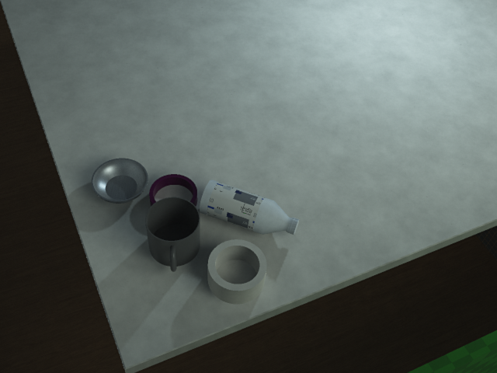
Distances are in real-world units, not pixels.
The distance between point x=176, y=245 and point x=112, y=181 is 9 inches.
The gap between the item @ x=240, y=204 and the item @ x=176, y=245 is 1 inch.
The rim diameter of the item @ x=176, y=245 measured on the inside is 4 inches.
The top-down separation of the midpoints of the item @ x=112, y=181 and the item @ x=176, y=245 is 7 inches.
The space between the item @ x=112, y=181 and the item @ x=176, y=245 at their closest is 3 inches.
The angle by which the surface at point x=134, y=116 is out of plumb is 90°.
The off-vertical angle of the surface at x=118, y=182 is 90°.
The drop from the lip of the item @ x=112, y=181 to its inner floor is 1 inch.
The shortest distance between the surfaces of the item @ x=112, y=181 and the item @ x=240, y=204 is 5 inches.
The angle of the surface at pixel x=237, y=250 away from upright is 0°.
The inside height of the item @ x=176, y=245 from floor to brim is 3 inches.
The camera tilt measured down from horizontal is 52°.
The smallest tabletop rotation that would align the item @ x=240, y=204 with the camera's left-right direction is 21°.
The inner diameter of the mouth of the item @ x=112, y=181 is 4 inches.
